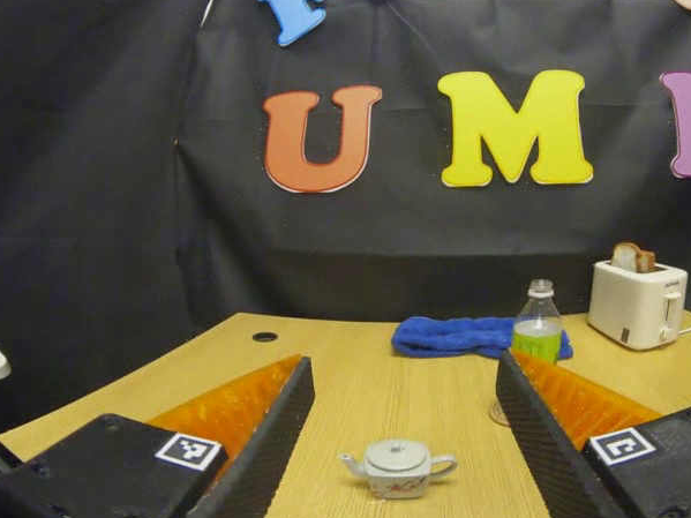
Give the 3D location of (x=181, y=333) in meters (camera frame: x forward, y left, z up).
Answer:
(0.964, 0.469, -0.253)

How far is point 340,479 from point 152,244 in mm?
813

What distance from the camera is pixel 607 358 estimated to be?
498 millimetres

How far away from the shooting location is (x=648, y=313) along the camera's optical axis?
1.534 ft

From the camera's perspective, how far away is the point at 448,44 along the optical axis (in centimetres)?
72.0

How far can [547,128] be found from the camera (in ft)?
2.206

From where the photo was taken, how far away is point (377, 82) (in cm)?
80.2

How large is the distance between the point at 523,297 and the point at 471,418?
0.422 metres

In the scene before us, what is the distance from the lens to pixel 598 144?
2.088ft

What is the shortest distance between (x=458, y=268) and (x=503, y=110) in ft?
1.374

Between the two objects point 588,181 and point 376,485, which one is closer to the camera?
point 376,485

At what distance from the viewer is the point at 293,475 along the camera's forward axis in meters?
0.331

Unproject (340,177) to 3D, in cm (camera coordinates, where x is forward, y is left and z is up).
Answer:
(84.2, 1.3, 21.6)

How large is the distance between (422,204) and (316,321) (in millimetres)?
395

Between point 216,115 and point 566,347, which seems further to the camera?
point 216,115

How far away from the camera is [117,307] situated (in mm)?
812

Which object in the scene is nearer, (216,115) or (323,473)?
(323,473)
